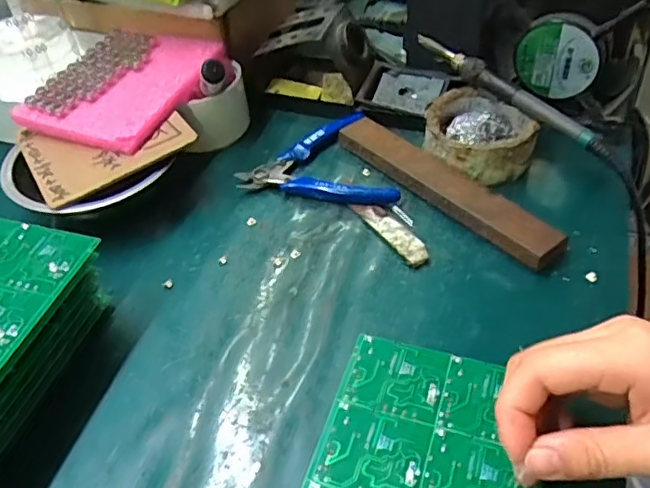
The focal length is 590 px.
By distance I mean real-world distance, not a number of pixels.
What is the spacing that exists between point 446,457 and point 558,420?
2.20 inches

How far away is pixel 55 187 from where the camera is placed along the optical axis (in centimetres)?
41.6

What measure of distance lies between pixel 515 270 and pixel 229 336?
18.8 cm

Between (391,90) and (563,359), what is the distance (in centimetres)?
34.5

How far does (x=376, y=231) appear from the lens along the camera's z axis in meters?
0.418

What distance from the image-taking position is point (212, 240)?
0.429 m

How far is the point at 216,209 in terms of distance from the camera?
457 millimetres

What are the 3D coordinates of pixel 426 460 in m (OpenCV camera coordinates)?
(0.049, 0.106, 0.288)

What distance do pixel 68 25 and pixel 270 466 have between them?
0.471m

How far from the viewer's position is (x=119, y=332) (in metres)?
0.369

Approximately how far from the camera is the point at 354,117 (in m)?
0.510

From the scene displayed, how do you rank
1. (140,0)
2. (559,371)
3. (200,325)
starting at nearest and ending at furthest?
(559,371), (200,325), (140,0)

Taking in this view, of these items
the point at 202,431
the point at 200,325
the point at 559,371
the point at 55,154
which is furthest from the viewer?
the point at 55,154

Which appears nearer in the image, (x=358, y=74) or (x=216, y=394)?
(x=216, y=394)

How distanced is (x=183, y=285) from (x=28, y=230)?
100 mm

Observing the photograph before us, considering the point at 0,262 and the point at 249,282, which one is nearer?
the point at 0,262

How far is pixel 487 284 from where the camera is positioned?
37.6 cm

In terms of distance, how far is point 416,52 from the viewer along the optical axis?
0.560m

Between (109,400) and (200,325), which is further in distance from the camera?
(200,325)

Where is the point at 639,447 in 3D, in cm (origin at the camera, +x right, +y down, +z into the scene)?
(12.3, 7.9, 23.0)

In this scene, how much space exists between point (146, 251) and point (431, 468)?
0.243m

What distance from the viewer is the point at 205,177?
0.486 meters

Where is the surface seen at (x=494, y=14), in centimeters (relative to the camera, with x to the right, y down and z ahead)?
(13.0, -17.6, 45.4)
